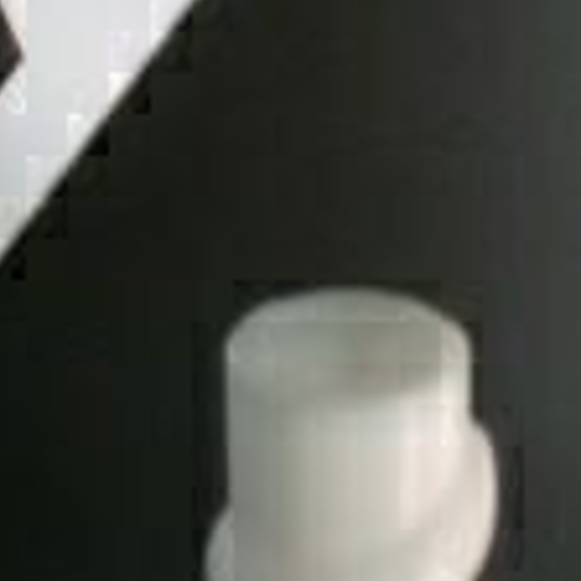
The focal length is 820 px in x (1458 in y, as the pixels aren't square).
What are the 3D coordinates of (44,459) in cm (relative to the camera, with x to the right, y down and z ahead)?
(-4.0, 1.5, 13.2)

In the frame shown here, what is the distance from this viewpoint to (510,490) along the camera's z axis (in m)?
0.133

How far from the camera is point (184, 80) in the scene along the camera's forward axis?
0.414ft

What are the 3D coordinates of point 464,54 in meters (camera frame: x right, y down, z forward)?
(0.027, -0.021, 0.127)

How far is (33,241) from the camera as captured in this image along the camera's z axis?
128 mm

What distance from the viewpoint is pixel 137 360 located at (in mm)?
130

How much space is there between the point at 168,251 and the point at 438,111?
44 millimetres

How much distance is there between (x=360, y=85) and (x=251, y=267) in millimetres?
23

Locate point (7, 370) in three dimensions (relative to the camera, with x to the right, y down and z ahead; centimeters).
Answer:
(-4.5, 0.7, 13.0)

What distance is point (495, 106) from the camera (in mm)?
127

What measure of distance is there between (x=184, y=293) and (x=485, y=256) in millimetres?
48

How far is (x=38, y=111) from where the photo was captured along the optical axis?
4.94 inches

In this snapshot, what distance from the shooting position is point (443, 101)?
127 mm

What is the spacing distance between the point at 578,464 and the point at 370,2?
0.054 m

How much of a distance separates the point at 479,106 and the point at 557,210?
0.016 meters

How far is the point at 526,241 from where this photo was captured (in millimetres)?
130

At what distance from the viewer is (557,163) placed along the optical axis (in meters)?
0.128

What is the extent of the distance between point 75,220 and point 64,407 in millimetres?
17
